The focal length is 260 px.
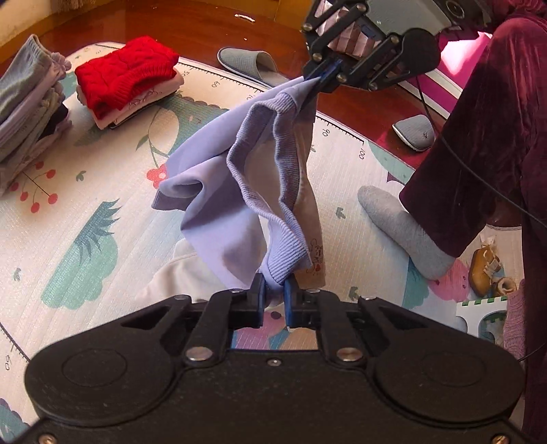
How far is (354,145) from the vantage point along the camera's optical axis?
1.867 feet

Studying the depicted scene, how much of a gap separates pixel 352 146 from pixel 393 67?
39.6cm

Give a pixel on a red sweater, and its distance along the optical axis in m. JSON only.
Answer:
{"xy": [127, 75], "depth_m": 0.362}

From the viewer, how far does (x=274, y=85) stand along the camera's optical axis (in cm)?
60.8

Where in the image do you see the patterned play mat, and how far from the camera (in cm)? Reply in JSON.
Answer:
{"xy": [85, 239], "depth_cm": 31.8}

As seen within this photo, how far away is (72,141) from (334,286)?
58.3 cm

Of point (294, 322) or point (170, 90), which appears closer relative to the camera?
point (294, 322)

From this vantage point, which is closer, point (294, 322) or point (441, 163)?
point (294, 322)

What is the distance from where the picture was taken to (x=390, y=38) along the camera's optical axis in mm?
165

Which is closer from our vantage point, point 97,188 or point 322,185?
point 97,188

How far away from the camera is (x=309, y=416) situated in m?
0.04

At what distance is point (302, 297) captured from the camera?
0.11m

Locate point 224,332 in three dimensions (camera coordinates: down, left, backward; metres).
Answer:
(0.033, 0.015, -0.070)

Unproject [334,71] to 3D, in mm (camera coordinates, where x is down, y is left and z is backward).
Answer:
(-128, -52, -187)

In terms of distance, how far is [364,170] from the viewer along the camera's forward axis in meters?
0.54

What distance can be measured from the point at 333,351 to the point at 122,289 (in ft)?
1.11

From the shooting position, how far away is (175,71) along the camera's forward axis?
1.417 ft

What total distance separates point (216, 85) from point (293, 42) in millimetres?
510

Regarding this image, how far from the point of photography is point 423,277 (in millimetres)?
443
